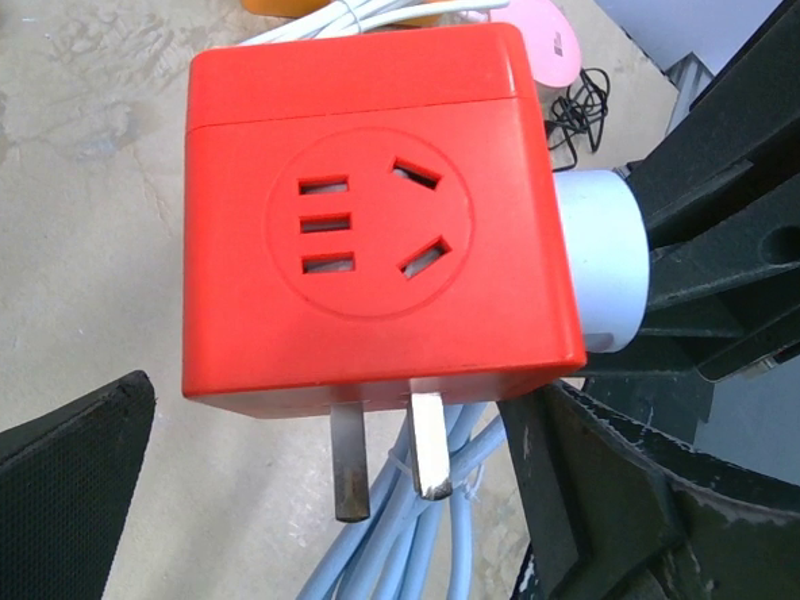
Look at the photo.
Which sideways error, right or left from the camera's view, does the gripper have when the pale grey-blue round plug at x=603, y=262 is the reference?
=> left
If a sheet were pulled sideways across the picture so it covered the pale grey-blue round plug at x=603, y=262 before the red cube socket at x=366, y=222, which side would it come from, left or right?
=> right
